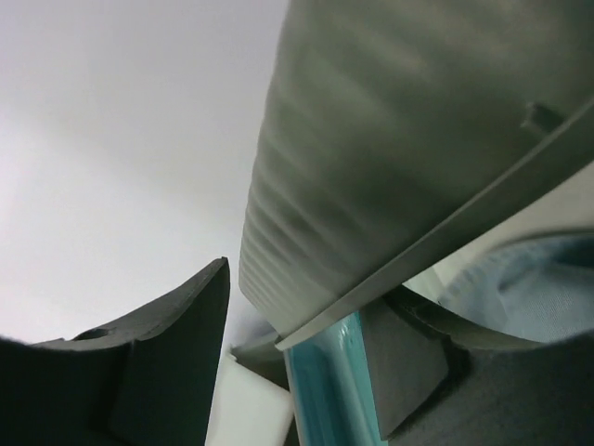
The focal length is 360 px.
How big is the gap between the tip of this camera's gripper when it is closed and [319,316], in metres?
0.024

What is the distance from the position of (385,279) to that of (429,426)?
0.117 ft

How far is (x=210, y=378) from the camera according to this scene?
11.3 centimetres

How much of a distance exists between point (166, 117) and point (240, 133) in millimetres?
78

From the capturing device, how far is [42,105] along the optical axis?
0.337 m

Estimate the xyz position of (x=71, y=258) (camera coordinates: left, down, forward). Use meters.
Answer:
(0.304, 0.046, 0.482)

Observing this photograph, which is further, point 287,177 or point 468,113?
point 287,177

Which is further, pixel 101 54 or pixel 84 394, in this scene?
pixel 101 54

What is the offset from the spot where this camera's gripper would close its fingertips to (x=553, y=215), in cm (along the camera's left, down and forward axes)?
(-16.3, -2.3, 7.5)

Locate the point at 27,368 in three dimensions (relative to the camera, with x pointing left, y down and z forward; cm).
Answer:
(3.1, 1.7, 4.1)

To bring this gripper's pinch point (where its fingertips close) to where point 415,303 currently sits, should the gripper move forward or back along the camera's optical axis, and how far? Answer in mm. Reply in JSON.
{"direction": "back", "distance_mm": 54}

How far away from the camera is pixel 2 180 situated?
0.384 m

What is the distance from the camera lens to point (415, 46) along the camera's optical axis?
0.194 feet

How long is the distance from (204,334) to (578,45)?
0.338 feet

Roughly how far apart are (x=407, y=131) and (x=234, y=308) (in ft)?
1.981

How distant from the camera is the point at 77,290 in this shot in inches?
20.85

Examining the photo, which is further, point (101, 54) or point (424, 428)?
point (101, 54)

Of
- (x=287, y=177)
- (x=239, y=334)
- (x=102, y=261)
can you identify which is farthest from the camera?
(x=239, y=334)

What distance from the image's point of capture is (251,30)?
324mm

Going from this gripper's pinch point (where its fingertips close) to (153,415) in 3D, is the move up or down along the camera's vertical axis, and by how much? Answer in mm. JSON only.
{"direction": "down", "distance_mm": 21}

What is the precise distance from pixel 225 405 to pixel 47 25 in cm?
54.0

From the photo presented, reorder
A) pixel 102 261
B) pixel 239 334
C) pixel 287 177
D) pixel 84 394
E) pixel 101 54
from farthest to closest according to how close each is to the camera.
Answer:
pixel 239 334 > pixel 102 261 > pixel 101 54 > pixel 287 177 > pixel 84 394

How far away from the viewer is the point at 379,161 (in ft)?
0.249

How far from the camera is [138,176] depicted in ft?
1.347

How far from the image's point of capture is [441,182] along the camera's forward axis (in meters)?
0.069

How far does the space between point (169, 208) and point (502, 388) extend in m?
0.446

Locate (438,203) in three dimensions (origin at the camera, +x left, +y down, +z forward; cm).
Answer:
(-2.8, -0.4, 7.2)
